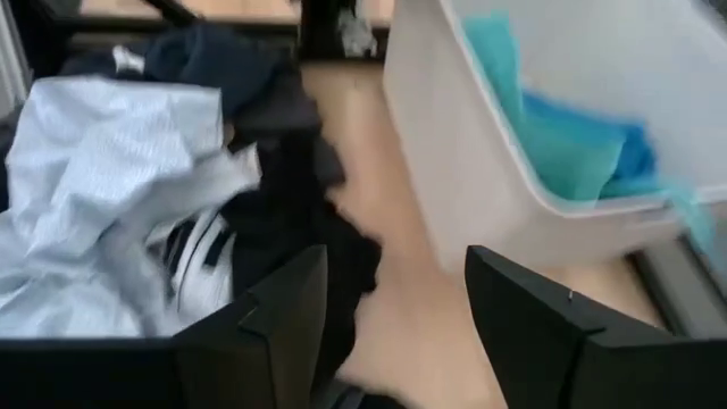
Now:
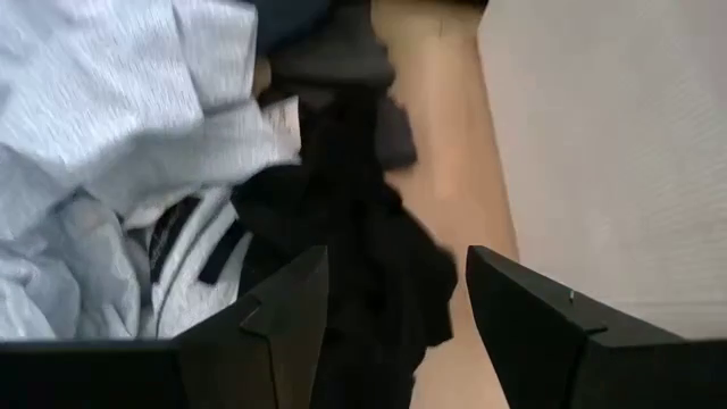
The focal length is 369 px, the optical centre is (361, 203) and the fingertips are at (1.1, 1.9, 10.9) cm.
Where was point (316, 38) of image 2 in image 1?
[263, 101]
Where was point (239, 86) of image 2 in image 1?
[214, 142]
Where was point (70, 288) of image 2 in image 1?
[115, 288]
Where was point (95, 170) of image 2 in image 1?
[127, 207]
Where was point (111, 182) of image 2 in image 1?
[137, 214]
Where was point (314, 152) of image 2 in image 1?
[270, 181]
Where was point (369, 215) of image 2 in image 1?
[312, 216]
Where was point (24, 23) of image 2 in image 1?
[69, 120]
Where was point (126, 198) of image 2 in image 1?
[145, 224]
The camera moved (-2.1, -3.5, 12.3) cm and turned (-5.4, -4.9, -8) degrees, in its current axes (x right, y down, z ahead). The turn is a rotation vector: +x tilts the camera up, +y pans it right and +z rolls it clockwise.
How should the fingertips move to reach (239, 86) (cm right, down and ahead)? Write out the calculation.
Same point in image 1: (214, 142)
Lens distortion: small
With the camera's turn undone = (214, 142) rotated by (5.4, 4.9, 8) degrees = (259, 90)
Disparity in x = 259 - 239 = 20 px
Pixels from centre = 259 - 361 = -102 px
Depth = (focal length * move right - pixels from centre * move ahead) / disparity = (369 * (-2.1) - (-102) * 12.3) / 20 = (-774.9 - (-1254.6)) / 20 = 479.7 / 20 = 24.0 cm
Right of the camera = (x - centre x) * depth / focal length = (239 - 361) * 24.0 / 369 = -7.9 cm
Down from the camera = (y - centre y) * depth / focal length = (86 - 203) * 24.0 / 369 = -7.6 cm
Offset = (right, down, depth) - fingertips = (-7.9, -7.6, 24.0) - (1.1, 1.9, 10.9) = (-9.0, -9.5, 13.1) cm
Between the fingers? no
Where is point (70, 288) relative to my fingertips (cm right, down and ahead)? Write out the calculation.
Same point in image 1: (115, 288)
Lens distortion: small
With the camera's turn undone = (115, 288) rotated by (5.4, 4.9, 8) degrees = (154, 218)
Disparity in x = 154 - 70 = 84 px
Pixels from centre = 154 - 361 = -207 px
Depth = (focal length * move right - pixels from centre * move ahead) / disparity = (369 * (-2.1) - (-207) * 12.3) / 84 = (-774.9 - (-2546.1)) / 84 = 1771.2 / 84 = 21.1 cm
Right of the camera: about -16.8 cm
Down from the camera: about 4.9 cm
Offset = (right, down, depth) - fingertips = (-16.8, 4.9, 21.1) - (1.1, 1.9, 10.9) = (-17.9, 3.0, 10.2) cm
Between the fingers? no
